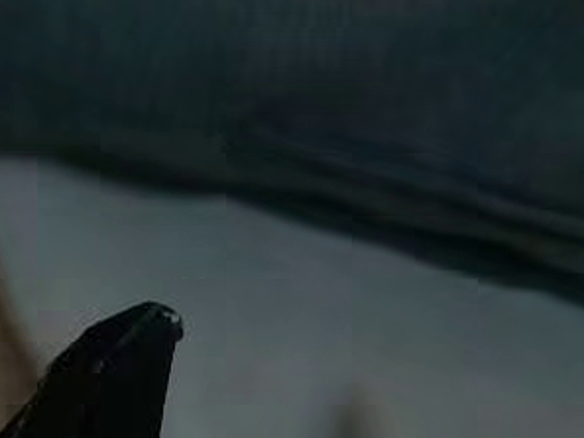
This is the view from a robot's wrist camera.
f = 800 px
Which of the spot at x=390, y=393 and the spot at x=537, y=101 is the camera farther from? The spot at x=390, y=393
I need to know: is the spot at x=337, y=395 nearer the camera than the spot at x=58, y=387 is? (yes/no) No
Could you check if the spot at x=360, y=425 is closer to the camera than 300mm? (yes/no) Yes
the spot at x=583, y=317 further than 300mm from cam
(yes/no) No
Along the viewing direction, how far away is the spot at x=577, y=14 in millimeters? 193mm
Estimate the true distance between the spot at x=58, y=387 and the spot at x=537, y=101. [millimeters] 145mm
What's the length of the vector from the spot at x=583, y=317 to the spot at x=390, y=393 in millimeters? 59mm
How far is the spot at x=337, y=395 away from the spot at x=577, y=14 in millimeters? 120mm
